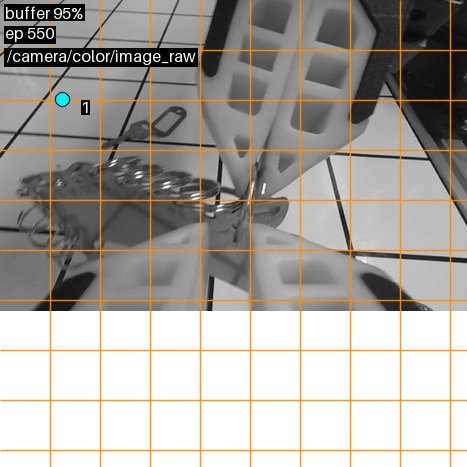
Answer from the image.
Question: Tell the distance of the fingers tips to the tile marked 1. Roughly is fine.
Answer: 13 in

